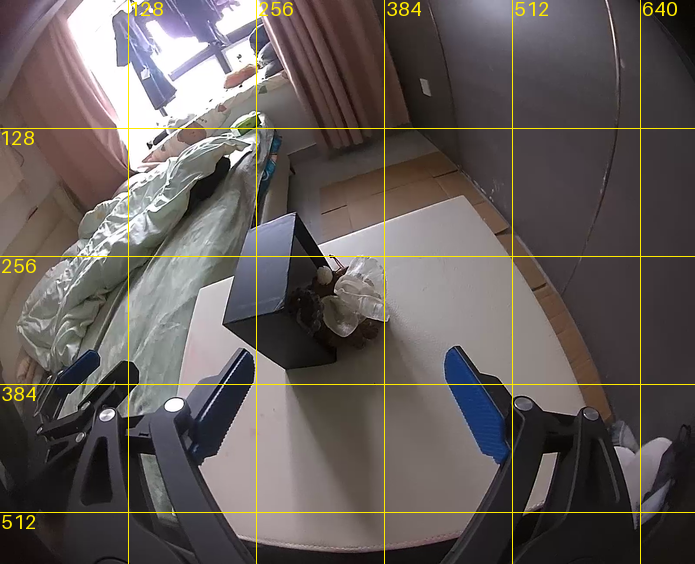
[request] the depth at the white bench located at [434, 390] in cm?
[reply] 20.9 cm
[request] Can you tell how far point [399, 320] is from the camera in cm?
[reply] 26.4 cm
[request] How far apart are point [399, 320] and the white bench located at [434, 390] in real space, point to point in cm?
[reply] 8.1 cm
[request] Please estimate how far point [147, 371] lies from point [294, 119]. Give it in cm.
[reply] 161.7 cm
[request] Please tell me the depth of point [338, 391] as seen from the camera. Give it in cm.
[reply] 23.8 cm
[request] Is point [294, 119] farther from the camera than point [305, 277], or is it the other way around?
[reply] point [294, 119]
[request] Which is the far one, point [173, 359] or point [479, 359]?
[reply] point [173, 359]
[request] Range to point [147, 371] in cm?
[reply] 33.5 cm
